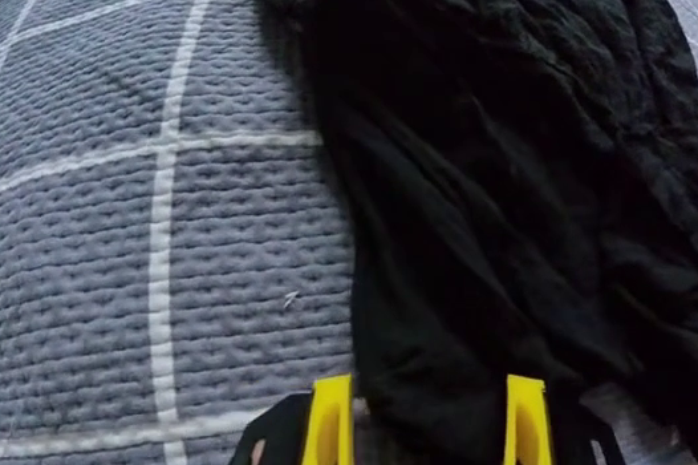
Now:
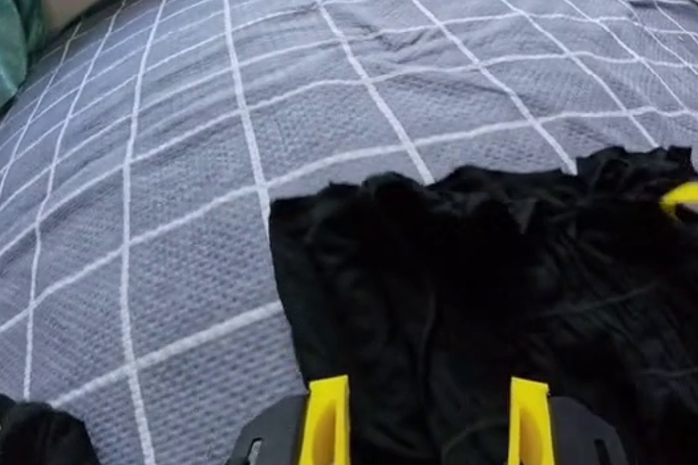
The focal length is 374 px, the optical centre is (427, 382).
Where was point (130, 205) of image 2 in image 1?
out of view
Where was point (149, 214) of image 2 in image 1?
out of view
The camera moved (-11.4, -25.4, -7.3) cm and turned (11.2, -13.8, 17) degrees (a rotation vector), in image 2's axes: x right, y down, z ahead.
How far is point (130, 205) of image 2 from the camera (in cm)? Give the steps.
Same point in image 1: out of view, so can't triangulate
Estimated depth ≈ 34.2 cm
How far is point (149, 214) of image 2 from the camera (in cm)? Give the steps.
Same point in image 1: out of view, so can't triangulate
Estimated depth ≈ 34.1 cm
